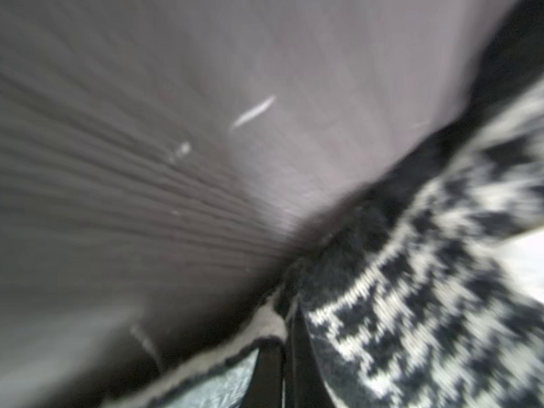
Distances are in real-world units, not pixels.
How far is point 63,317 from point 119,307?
1.2cm

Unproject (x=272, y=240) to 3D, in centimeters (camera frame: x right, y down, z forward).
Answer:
(0.1, 1.3, 9.1)

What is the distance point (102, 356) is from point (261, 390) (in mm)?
57

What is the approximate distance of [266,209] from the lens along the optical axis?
7.7 cm

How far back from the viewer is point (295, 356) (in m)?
0.07

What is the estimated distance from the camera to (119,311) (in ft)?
0.23

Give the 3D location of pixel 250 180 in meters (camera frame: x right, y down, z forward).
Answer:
(-0.006, -0.006, 0.065)

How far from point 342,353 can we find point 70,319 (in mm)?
126

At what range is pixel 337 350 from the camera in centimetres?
12.9

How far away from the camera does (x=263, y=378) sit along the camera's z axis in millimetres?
63

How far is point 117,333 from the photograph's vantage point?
0.07 m

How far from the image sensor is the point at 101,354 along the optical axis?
7.7 cm

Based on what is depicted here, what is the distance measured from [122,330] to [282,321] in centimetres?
5.3

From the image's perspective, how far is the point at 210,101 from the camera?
4.6 cm
